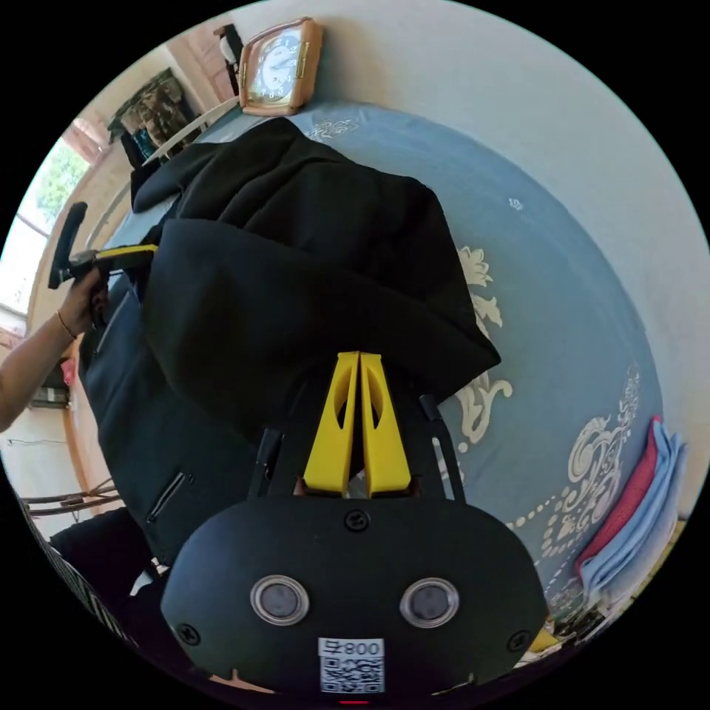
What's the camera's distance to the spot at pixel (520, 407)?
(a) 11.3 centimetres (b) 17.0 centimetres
(b) 17.0 centimetres
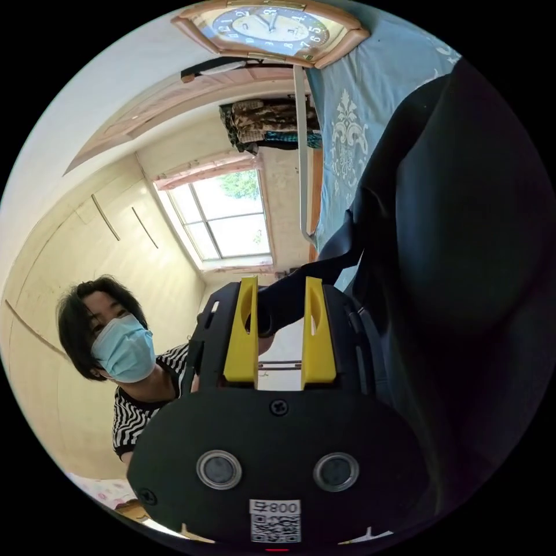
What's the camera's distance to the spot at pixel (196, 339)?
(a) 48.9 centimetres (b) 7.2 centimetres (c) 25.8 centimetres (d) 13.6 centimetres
(b) 7.2 centimetres
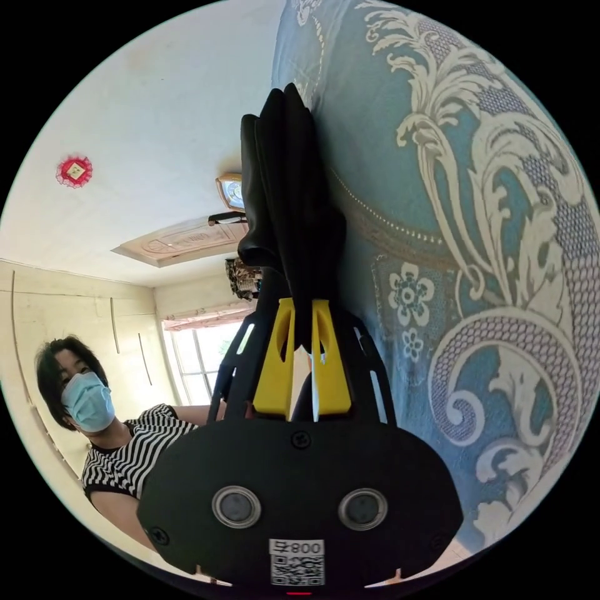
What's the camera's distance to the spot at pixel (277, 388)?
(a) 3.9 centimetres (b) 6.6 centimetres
(b) 6.6 centimetres
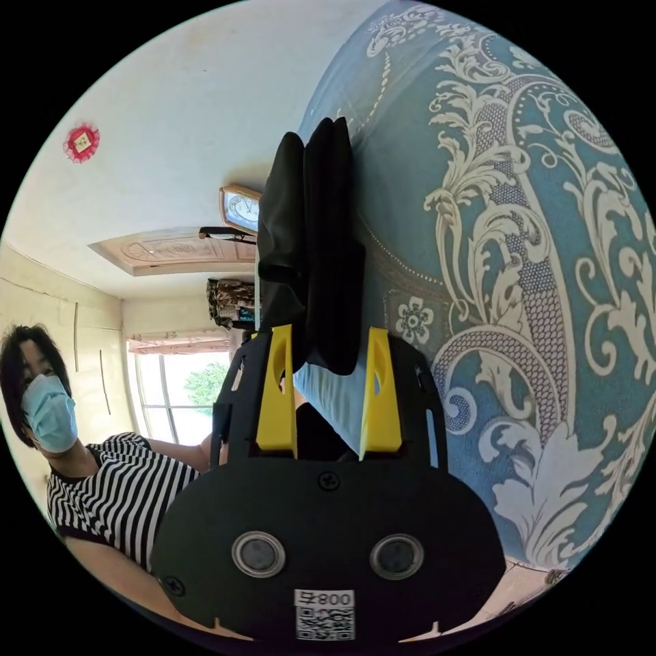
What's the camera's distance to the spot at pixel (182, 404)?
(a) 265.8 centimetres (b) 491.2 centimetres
(a) 265.8 centimetres
